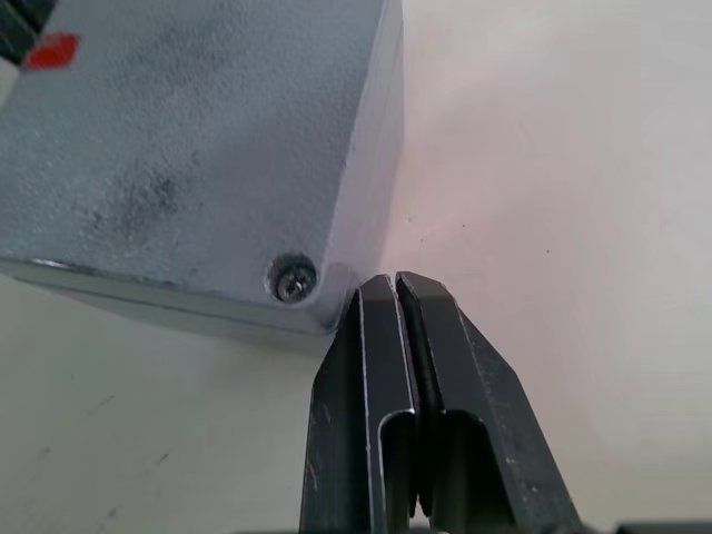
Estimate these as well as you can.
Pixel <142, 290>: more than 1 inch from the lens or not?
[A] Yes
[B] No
[A] Yes
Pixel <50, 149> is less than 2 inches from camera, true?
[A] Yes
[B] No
[B] No
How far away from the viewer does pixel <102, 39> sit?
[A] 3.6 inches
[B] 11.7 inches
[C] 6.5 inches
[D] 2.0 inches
[A] 3.6 inches
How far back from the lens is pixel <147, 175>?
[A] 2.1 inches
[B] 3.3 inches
[B] 3.3 inches
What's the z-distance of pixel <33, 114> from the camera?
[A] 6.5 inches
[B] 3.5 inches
[B] 3.5 inches
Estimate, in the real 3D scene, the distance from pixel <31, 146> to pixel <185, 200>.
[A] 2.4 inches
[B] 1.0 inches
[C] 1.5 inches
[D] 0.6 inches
[C] 1.5 inches
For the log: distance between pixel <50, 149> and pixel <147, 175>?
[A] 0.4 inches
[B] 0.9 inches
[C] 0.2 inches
[B] 0.9 inches
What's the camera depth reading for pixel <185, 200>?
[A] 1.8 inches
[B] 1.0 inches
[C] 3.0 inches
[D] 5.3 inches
[C] 3.0 inches
